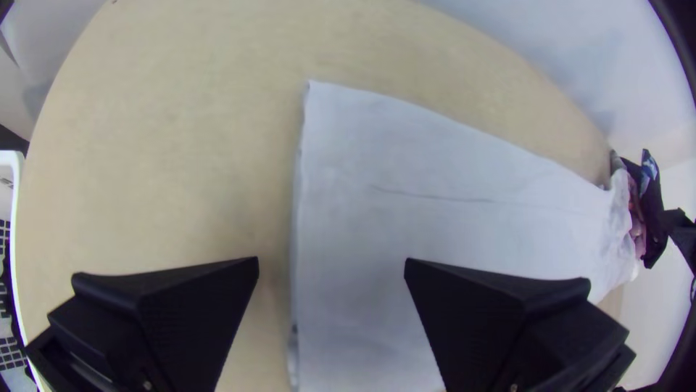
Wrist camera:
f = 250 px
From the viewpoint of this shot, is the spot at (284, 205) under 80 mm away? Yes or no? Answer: no
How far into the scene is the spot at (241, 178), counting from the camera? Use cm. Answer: around 13.5 cm
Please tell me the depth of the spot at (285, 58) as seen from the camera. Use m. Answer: around 0.154 m
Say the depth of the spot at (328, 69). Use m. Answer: around 0.159 m
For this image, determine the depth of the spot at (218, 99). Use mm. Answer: around 140 mm
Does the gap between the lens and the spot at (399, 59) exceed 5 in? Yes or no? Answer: yes
